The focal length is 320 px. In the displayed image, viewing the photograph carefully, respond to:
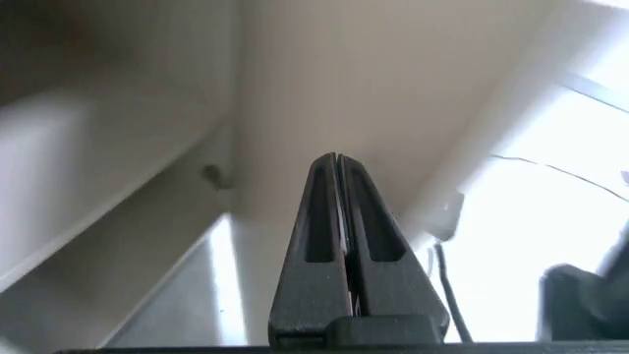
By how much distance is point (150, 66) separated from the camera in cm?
51.6

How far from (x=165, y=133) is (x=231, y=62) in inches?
5.36

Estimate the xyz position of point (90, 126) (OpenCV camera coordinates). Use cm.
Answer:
(-29.7, -7.1, 42.2)

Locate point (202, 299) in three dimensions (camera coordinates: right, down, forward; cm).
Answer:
(-24.3, 26.3, 69.7)

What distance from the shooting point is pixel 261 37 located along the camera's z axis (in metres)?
0.40

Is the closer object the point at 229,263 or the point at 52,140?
the point at 52,140

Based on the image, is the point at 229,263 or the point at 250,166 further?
the point at 229,263

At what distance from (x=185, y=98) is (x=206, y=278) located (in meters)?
0.42

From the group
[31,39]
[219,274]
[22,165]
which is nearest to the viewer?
[22,165]

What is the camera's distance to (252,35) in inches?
16.01

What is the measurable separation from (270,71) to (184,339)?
0.56 metres

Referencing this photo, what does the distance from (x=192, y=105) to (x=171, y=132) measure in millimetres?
71

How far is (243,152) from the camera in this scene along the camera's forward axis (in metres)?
0.55

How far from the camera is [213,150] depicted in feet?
1.90

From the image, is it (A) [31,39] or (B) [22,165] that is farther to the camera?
(A) [31,39]

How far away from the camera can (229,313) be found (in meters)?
0.70

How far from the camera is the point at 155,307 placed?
64.7cm

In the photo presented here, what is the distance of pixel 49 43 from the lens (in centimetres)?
51.5

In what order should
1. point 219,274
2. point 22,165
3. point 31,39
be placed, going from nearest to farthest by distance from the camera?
point 22,165, point 31,39, point 219,274

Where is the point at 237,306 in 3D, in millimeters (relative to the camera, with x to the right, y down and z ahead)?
(-172, 286, 718)

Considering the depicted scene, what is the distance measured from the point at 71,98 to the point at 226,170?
255 millimetres

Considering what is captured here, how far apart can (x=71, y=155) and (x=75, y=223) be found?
0.10m

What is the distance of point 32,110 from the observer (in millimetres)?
421
